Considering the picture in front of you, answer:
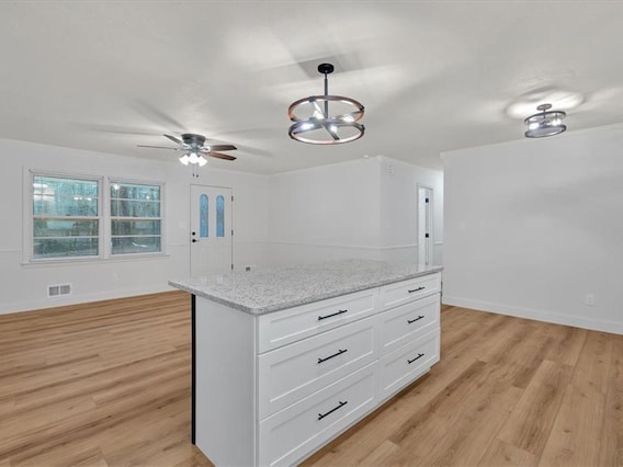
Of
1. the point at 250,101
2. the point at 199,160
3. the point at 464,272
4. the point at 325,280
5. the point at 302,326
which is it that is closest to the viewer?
the point at 302,326

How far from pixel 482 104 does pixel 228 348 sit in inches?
121

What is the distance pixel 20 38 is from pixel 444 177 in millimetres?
4905

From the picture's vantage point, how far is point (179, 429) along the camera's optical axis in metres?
2.10

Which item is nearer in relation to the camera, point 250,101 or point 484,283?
point 250,101

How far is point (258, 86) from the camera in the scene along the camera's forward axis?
276 cm

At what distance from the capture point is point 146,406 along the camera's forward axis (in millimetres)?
2360

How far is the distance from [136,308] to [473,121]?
199 inches

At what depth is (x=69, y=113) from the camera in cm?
354

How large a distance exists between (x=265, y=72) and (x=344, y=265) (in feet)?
5.29

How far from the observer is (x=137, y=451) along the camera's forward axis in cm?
191

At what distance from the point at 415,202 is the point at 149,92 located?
187 inches

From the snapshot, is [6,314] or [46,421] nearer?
[46,421]

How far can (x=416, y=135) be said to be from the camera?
421 centimetres

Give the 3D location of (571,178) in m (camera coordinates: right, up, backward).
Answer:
(3.15, 0.67, -3.94)

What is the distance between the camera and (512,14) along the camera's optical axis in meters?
1.80

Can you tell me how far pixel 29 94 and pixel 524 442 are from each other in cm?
457

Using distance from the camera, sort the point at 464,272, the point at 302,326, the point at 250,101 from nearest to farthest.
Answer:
the point at 302,326
the point at 250,101
the point at 464,272

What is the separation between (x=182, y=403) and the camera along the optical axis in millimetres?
2380

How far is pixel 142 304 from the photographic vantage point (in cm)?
523

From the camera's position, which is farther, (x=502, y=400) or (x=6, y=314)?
(x=6, y=314)

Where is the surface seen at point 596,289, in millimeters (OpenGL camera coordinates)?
(3317, -658, -3786)

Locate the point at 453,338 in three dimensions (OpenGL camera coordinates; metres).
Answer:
(1.55, -1.14, -3.60)
